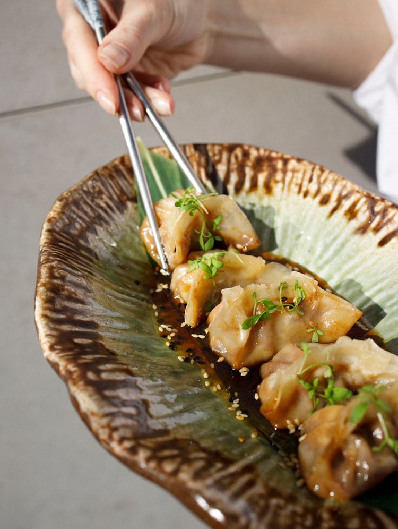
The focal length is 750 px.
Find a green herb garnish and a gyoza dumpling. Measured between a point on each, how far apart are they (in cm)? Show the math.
Green herb garnish: at (314, 385), depth ≈ 35.6 cm
Gyoza dumpling: at (280, 322), depth ≈ 39.2 cm
Offset in the image plane ≈ 3.0 cm
Depth offset = 39.2 − 35.6 = 3.6 cm
Total distance = √(offset in the image plane² + depth offset²) = √(3.0² + 3.6²) = 4.7 cm
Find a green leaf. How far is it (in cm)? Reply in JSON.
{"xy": [160, 175], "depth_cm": 46.7}
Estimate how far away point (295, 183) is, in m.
0.460
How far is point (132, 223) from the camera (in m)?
0.454
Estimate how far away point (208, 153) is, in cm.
47.7
